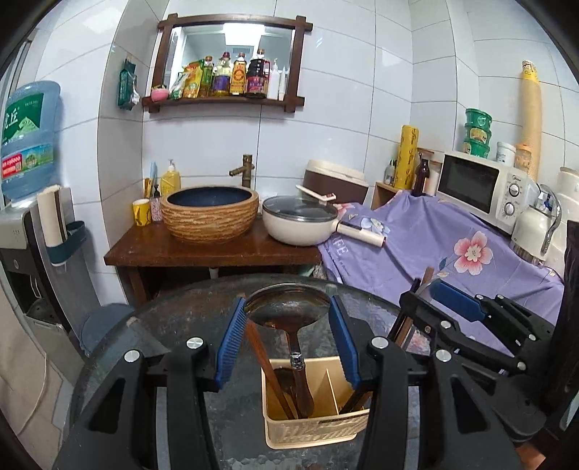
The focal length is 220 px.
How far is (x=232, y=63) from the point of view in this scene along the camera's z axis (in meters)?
0.74

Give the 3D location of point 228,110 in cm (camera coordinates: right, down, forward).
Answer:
(-28.8, -64.2, 89.7)

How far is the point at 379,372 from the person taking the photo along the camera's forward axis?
0.06 m

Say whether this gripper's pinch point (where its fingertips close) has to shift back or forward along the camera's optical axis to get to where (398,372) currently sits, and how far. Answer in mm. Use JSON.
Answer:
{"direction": "back", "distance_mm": 73}

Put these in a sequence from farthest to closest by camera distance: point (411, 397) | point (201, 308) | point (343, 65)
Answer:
point (343, 65) → point (201, 308) → point (411, 397)

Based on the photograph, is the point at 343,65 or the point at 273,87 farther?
the point at 343,65

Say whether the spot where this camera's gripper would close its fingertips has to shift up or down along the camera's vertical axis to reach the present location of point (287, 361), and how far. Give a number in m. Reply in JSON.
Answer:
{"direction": "down", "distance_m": 0.088}

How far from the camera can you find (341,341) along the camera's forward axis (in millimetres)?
89

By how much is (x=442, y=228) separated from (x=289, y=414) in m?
0.87

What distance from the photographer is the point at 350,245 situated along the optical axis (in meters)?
0.79

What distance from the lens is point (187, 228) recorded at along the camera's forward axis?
26.75 inches

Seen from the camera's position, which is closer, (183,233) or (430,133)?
(183,233)

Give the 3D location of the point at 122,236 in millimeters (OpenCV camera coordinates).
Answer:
(-698, -30, 742)

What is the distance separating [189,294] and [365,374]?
0.53 meters

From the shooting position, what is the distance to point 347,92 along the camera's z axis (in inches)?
37.83

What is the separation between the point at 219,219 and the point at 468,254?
2.900ft

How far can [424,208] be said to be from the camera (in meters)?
0.86

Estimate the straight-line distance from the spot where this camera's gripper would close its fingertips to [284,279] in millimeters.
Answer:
491

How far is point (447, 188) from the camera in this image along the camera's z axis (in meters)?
0.81

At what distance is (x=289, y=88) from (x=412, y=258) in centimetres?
93.5

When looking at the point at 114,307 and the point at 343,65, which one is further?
the point at 343,65

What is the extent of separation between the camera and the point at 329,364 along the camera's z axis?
0.22 m

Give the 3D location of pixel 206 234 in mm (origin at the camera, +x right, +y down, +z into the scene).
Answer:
(-274, -32, 702)

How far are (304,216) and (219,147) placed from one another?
0.59 metres

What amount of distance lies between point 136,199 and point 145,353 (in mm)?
824

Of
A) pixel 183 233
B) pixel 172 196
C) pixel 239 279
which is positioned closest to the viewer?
pixel 239 279

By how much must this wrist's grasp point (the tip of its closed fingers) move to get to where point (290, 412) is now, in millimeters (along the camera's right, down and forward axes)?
(2, 168, 80)
